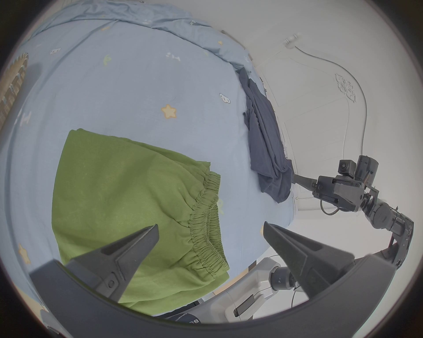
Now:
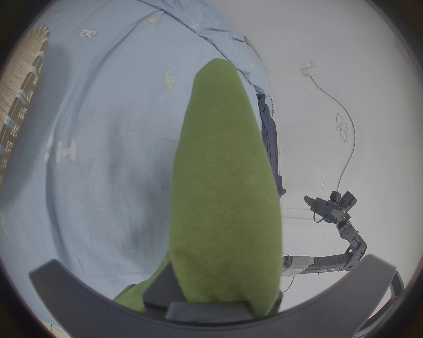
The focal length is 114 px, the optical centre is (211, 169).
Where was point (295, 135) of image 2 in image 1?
[296, 109]
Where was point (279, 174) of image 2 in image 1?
[287, 157]
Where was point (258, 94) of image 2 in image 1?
[236, 69]
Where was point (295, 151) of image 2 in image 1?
[301, 126]
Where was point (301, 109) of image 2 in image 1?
[295, 80]
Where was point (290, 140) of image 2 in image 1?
[291, 116]
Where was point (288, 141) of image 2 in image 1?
[290, 117]
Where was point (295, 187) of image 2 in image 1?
[309, 169]
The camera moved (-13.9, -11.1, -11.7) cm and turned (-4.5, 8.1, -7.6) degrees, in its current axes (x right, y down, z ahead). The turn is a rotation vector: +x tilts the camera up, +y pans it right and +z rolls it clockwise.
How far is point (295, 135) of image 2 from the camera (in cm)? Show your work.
Match in image 1: (296, 109)
Lens distortion: too large to triangulate
Depth by eye: about 78.2 cm
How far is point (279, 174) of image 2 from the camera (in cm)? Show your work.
Match in image 1: (287, 157)
Lens distortion: too large to triangulate
Depth by eye: about 85.8 cm
